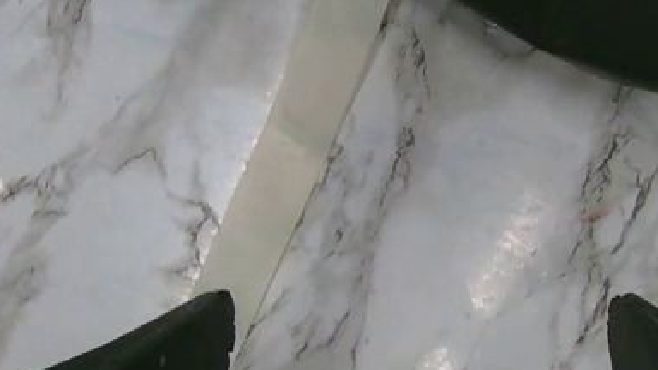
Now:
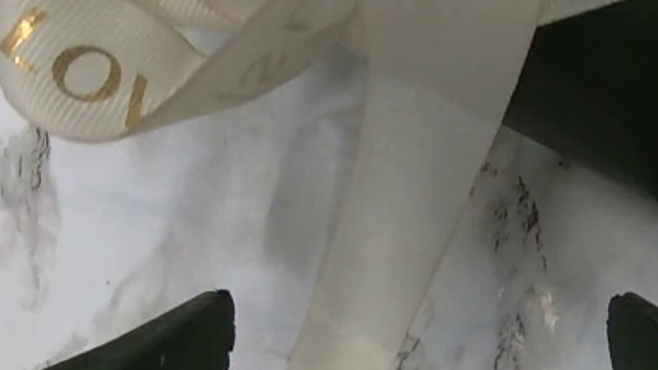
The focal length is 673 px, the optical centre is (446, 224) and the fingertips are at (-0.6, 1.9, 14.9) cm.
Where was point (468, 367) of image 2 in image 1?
[375, 169]
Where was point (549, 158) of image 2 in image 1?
[432, 17]
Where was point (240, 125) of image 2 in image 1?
out of view
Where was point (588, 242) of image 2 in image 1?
[456, 77]
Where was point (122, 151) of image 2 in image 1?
out of view
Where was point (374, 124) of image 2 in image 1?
out of view
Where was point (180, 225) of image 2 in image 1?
[181, 54]
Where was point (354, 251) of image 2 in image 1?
[305, 75]
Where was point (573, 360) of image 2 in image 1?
[446, 165]
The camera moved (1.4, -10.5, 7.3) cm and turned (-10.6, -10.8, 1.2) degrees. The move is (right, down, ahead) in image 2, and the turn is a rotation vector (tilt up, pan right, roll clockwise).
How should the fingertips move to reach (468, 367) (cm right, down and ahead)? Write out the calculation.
Same point in image 1: (375, 169)
Lens distortion: small
Corrected for the turn = (375, 169) rotated by (10.6, 10.8, -1.2) degrees = (500, 40)
Disparity in y = 40 - 367 = -327 px
Pixels from centre = 40 - 224 = -184 px
Depth = (focal length * move down - pixels from centre * move ahead) / disparity = (673 * (-10.5) - (-184) * 7.3) / (-327) = (-7066.5 - (-1343.2)) / (-327) = -5723.3 / (-327) = 17.5 cm
Right of the camera = (x - centre x) * depth / focal length = (468 - 446) * 17.5 / 673 = 0.6 cm
Down from the camera = (y - centre y) * depth / focal length = (367 - 224) * 17.5 / 673 = 3.7 cm
From the fingertips = (right, down, depth) - fingertips = (0.6, 3.7, 17.5) - (-0.6, 1.9, 14.9) = (1.2, 1.8, 2.6) cm
Is that point where the fingertips would close? no
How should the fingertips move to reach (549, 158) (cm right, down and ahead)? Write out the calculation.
Same point in image 1: (432, 17)
Lens distortion: small
Corrected for the turn = (432, 17) rotated by (10.6, 10.8, -1.2) degrees = (558, -135)
Disparity in y = -135 - 158 = -293 px
Pixels from centre = -135 - 224 = -359 px
Depth = (focal length * move down - pixels from centre * move ahead) / disparity = (673 * (-10.5) - (-359) * 7.3) / (-293) = (-7066.5 - (-2620.7)) / (-293) = -4445.8 / (-293) = 15.2 cm
Right of the camera = (x - centre x) * depth / focal length = (549 - 446) * 15.2 / 673 = 2.3 cm
Down from the camera = (y - centre y) * depth / focal length = (158 - 224) * 15.2 / 673 = -1.5 cm
From the fingertips = (right, down, depth) - fingertips = (2.3, -1.5, 15.2) - (-0.6, 1.9, 14.9) = (2.9, -3.4, 0.3) cm
Is that point where the fingertips would close? no
